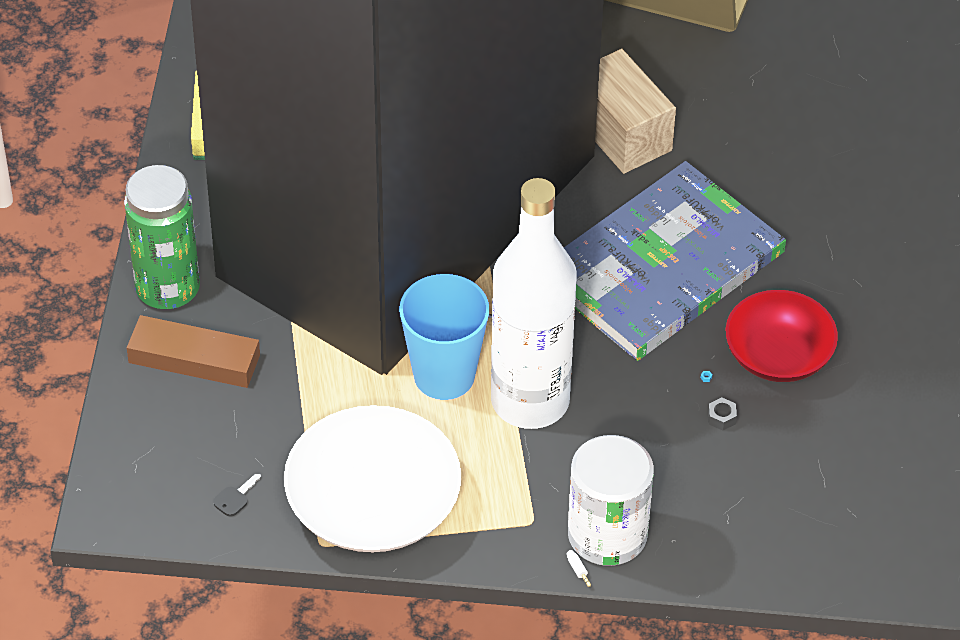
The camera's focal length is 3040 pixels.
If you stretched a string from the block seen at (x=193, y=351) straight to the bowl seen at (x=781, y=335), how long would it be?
1.9 feet
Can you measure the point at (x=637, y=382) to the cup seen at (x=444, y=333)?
0.6 feet
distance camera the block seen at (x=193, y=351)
9.6 feet
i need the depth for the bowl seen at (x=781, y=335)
9.7 feet
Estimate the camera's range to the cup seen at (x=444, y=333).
9.6 feet
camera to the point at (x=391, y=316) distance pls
9.4 feet
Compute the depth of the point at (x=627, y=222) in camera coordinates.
9.9 feet
